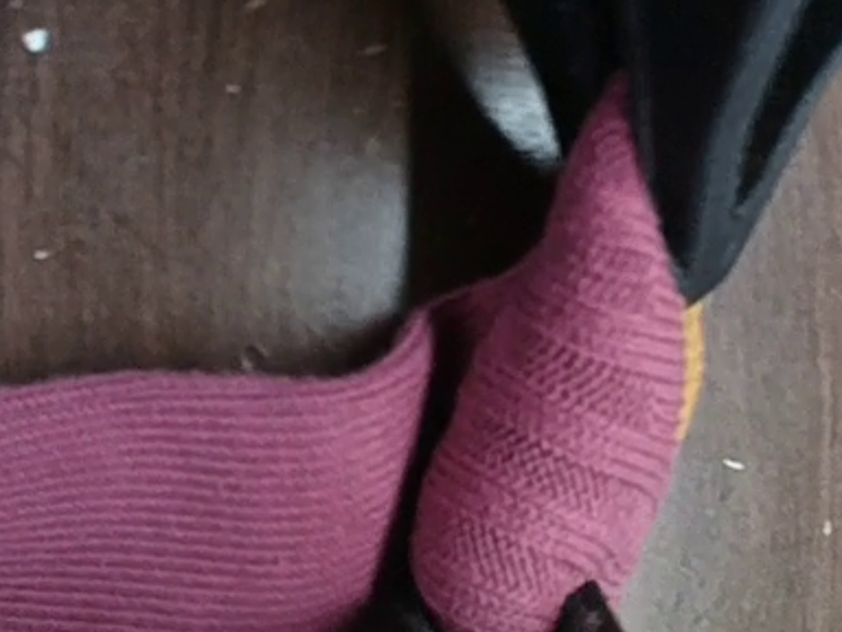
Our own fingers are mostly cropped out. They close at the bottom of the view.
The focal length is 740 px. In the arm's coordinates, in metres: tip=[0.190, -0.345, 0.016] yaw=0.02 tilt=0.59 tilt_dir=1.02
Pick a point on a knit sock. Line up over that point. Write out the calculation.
Knit sock: pixel (128, 549)
Spot straight below the gripper: (467, 577)
Offset right in the image ≈ -0.049 m
Offset up in the image ≈ 0.012 m
Image right, in the arm's axes = (cos(yaw), sin(yaw)) = (cos(0.02), sin(0.02)) = (1.000, 0.020)
Image up, in the arm's axes = (-sin(yaw), cos(yaw)) = (-0.020, 1.000)
Move = offset right × image right + offset up × image up = -0.049 × (1.000, 0.020) + 0.012 × (-0.020, 1.000) = (-0.049, 0.011) m
New position = tip + move = (0.190, -0.345) + (-0.049, 0.011) = (0.141, -0.334) m
Length of the move = √((-0.049)² + 0.011²) = 0.050 m
Lined up before the move (within 0.02 m)? 0.050 ≥ 0.02, so no
